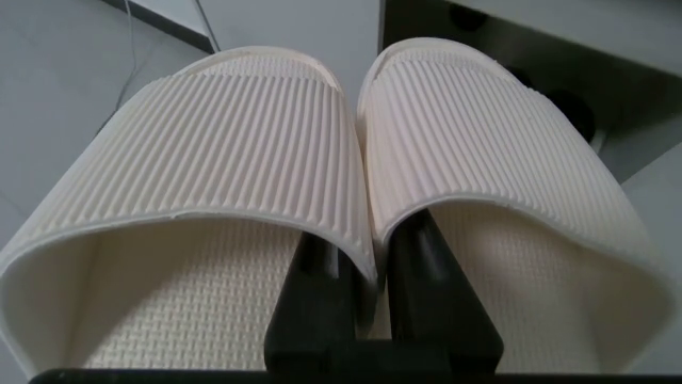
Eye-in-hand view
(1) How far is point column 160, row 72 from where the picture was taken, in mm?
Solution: Point column 160, row 72 sits about 1087 millimeters away.
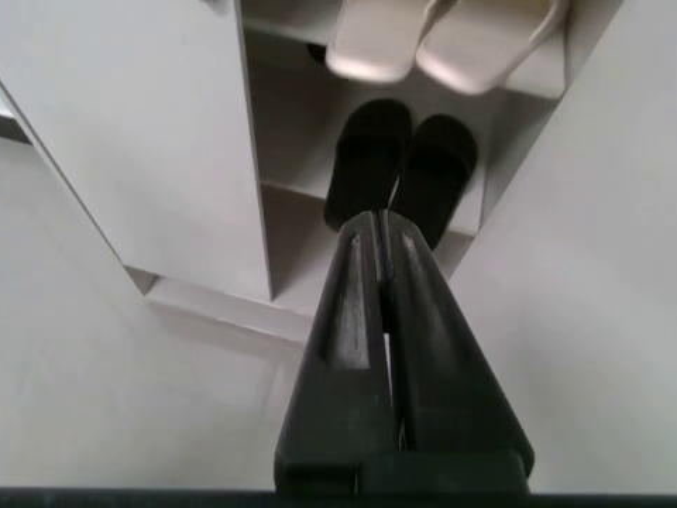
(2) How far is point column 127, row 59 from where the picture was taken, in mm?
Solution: Point column 127, row 59 sits about 452 millimeters away.
